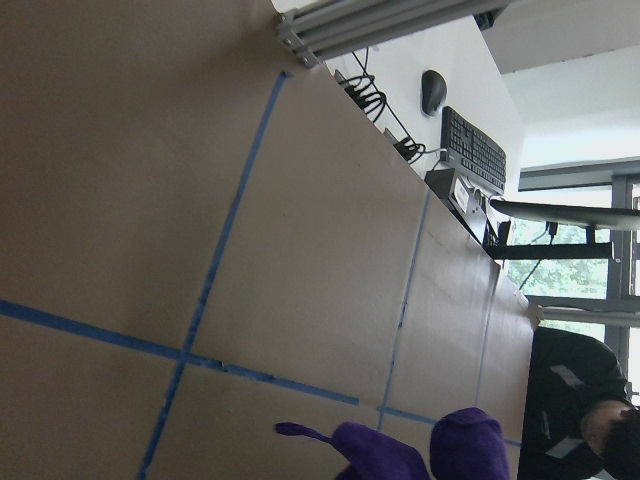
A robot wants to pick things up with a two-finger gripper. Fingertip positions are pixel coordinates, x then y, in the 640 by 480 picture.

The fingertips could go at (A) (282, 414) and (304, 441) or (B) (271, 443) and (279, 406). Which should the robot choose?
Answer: B

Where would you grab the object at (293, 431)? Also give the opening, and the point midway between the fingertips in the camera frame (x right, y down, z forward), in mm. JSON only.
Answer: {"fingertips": [[290, 441], [297, 413]], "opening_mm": 32, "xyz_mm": [-32, 219, 551]}

